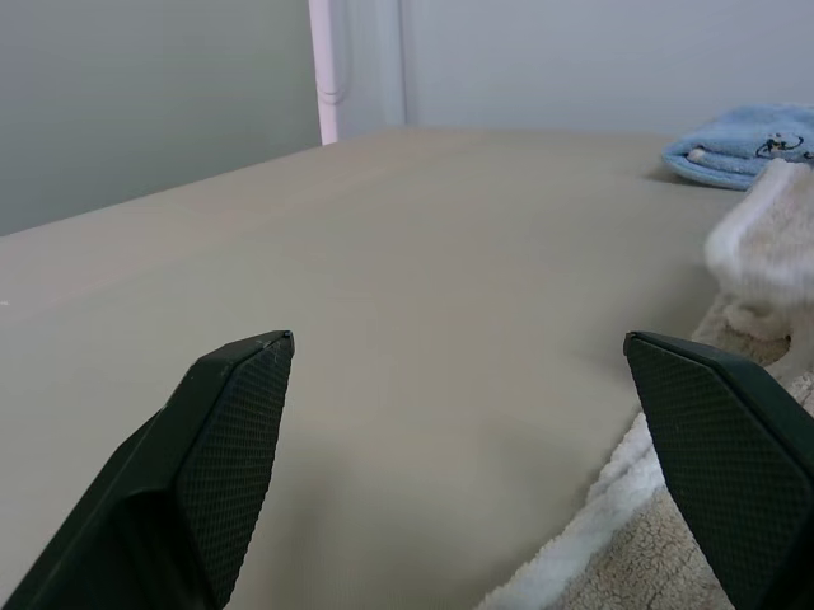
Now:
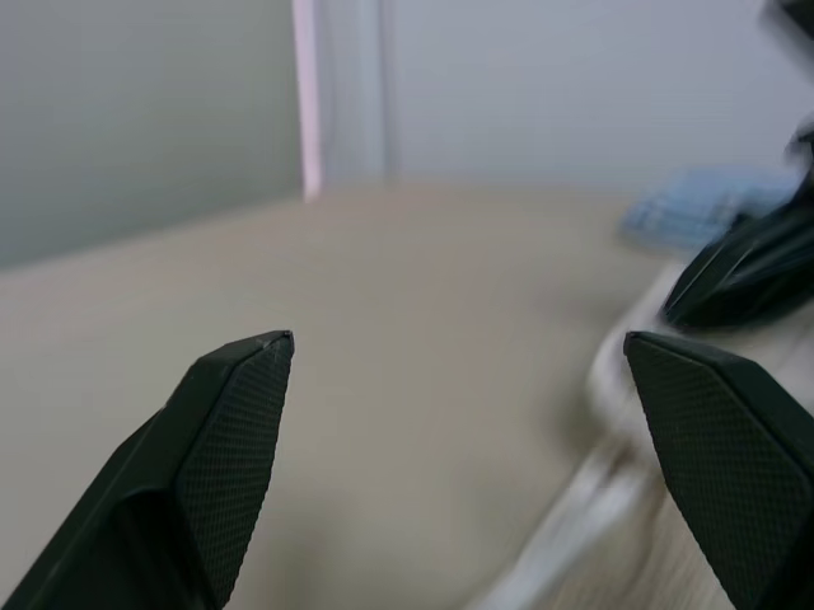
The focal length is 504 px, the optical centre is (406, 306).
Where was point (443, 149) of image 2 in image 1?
[464, 94]
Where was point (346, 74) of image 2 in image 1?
[361, 16]
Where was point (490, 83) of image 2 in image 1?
[513, 20]
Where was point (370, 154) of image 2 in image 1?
[388, 102]
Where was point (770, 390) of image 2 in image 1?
on the gripper
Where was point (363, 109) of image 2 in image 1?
[379, 54]
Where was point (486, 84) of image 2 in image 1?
[509, 22]
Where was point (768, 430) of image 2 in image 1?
on the gripper
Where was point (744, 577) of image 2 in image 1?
on the gripper
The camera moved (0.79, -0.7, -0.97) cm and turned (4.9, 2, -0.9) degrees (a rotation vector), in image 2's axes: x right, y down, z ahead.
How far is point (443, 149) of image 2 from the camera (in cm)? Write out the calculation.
Same point in image 1: (464, 94)
Lens distortion: small
Corrected for the turn = (464, 94) rotated by (-4.9, -2, 0.9) degrees = (448, 144)
Parallax in x = 448 - 443 = 5 px, too small to triangulate
Depth: about 85.1 cm
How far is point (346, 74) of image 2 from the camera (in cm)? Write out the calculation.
Same point in image 1: (361, 16)
Lens distortion: small
Corrected for the turn = (361, 16) rotated by (-4.9, -2, 0.9) degrees = (350, 69)
Parallax in y = 69 - 74 = -5 px, too small to triangulate
Depth: about 86.8 cm
